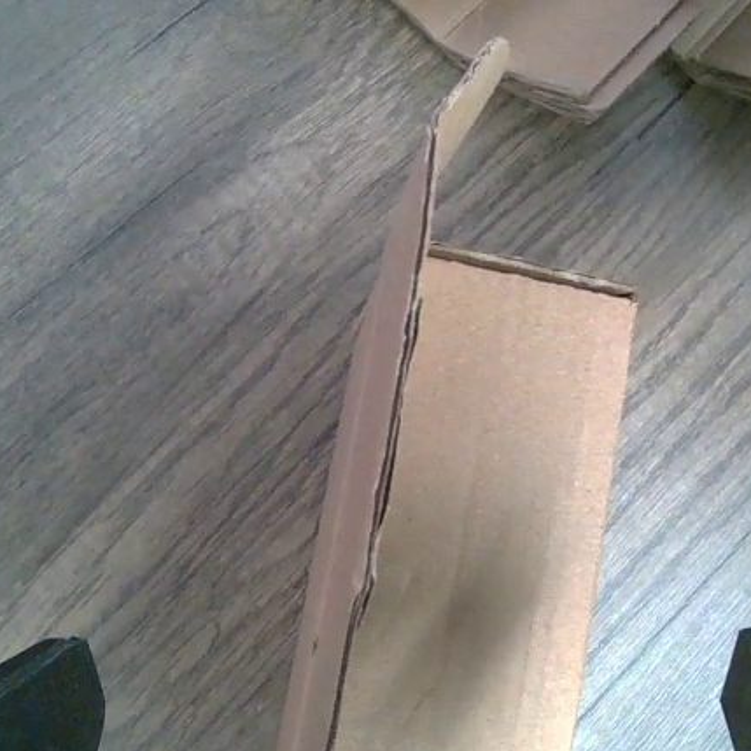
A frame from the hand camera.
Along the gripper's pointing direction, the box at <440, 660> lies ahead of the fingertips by 1 inch.
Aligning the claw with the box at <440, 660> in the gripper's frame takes 0.5 cm to the right and 2.3 cm down.
